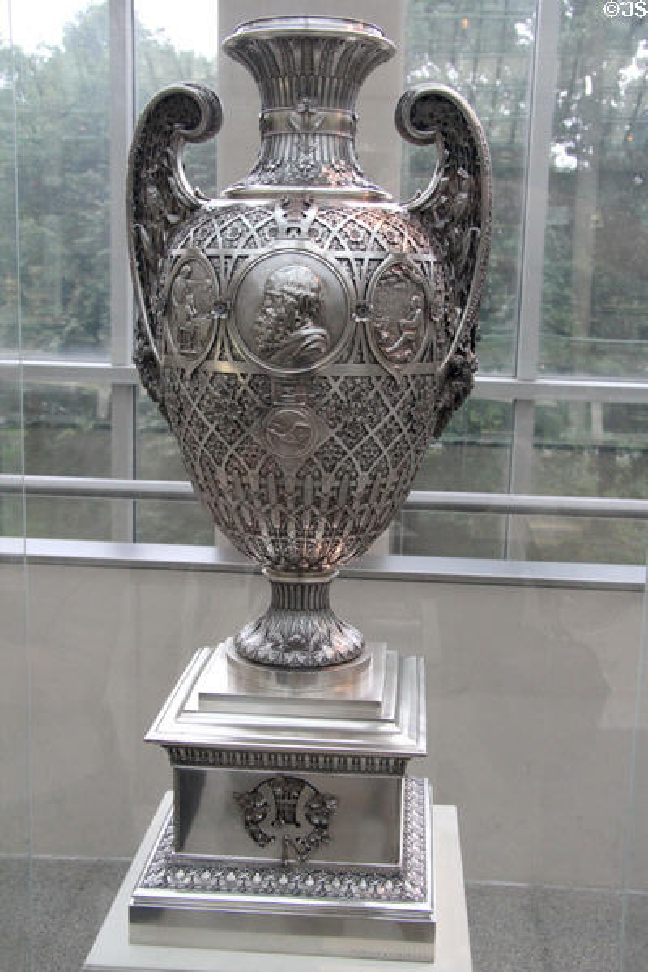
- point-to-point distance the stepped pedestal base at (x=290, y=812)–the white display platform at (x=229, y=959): 0.15 meters
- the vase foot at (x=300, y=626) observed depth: 1.71 meters
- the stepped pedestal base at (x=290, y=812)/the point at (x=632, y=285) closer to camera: the stepped pedestal base at (x=290, y=812)
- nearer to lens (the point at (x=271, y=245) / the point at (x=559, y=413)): the point at (x=271, y=245)
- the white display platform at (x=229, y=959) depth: 1.59 meters
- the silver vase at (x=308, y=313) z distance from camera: 1.52 meters
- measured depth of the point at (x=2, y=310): 1.81 meters
